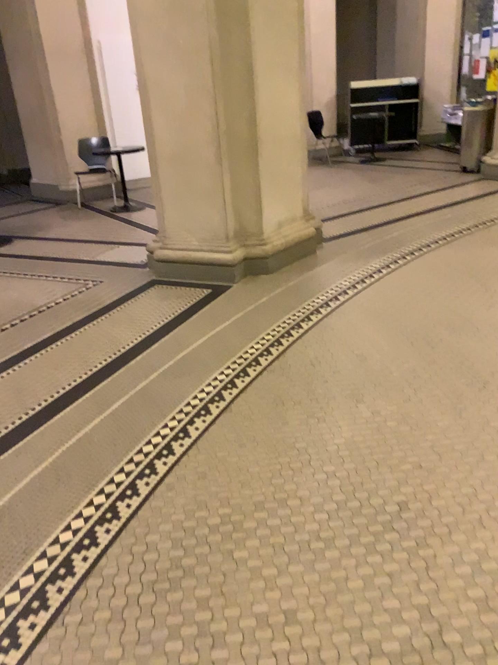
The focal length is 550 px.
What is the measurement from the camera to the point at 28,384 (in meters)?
2.78

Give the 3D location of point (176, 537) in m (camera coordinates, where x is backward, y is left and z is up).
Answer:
(-1.76, 0.23, -0.68)

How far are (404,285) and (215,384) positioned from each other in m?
1.67

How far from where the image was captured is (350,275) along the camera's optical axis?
154 inches

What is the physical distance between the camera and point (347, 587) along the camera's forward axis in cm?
154

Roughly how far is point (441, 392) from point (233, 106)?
2.48 metres

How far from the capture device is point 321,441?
2.17 m

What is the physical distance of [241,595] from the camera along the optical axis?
1.55 metres

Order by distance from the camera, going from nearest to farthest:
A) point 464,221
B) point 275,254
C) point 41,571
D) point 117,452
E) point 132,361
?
1. point 41,571
2. point 117,452
3. point 132,361
4. point 275,254
5. point 464,221

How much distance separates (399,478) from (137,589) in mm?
949

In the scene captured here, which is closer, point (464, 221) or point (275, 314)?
point (275, 314)

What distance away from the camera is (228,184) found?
3986 mm

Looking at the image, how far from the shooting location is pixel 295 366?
2.75m

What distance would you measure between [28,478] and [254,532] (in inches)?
36.3

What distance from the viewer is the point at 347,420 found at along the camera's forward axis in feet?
7.50

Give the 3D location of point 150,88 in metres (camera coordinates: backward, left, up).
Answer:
(-3.83, 0.68, 1.65)

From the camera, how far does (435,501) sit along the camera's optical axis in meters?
1.82

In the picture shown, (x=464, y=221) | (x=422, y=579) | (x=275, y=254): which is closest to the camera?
(x=422, y=579)

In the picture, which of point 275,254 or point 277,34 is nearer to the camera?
point 277,34

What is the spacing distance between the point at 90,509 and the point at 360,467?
0.97 meters

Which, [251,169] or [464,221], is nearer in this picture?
[251,169]

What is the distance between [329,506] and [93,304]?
2.46 metres

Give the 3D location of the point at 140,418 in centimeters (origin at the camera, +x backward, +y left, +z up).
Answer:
(-243, 48, -41)
